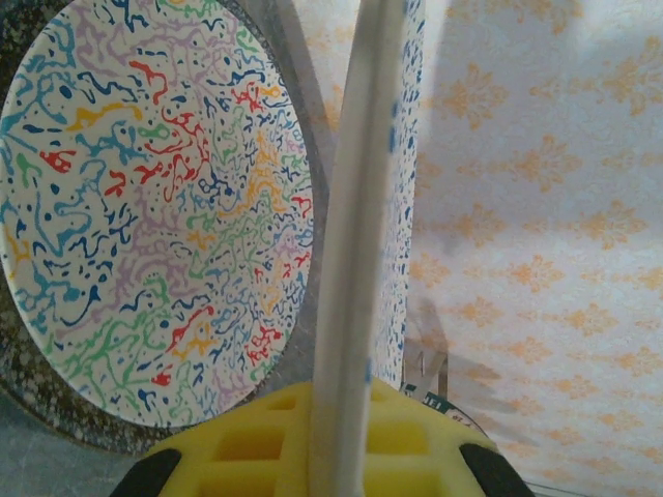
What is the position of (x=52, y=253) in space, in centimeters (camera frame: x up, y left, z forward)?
(-0.1, 11.0, 16.2)

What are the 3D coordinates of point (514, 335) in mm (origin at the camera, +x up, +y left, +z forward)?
(-115, -249, 538)

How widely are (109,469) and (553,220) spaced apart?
424 millimetres

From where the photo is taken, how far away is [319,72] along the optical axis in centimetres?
38.3

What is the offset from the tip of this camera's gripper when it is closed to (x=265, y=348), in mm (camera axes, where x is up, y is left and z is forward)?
(-38, 46, 204)

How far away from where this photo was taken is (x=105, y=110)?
0.607 feet

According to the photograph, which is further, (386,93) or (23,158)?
(23,158)

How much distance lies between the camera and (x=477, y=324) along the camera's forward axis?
54.6 centimetres

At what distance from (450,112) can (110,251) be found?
309mm

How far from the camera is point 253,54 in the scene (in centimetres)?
28.0

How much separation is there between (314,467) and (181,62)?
23.0 cm

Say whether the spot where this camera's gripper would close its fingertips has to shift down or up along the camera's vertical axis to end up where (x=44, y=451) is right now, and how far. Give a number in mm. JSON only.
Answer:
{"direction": "down", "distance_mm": 55}

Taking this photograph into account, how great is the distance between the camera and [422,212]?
1.489 ft

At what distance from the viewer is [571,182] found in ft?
1.249

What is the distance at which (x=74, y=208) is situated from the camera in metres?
0.172

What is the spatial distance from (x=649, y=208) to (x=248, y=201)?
0.364 metres

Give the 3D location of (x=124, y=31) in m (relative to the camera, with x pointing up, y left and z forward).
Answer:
(0.103, 0.096, 0.191)

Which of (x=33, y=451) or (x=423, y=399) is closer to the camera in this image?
(x=33, y=451)

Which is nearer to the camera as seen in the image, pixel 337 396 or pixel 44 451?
pixel 337 396

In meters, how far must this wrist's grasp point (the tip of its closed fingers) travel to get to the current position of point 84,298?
0.135

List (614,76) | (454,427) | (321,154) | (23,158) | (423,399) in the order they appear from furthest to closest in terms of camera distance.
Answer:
(423,399) > (321,154) > (614,76) > (23,158) > (454,427)

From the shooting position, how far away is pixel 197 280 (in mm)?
240

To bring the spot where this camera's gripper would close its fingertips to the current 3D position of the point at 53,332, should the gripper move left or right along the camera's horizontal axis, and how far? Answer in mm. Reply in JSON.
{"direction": "left", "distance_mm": 110}

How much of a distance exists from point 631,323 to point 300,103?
0.445 meters

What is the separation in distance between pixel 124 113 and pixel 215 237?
8.8 cm

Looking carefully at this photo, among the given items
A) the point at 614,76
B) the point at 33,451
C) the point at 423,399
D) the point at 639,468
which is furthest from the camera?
the point at 639,468

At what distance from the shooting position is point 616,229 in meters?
0.397
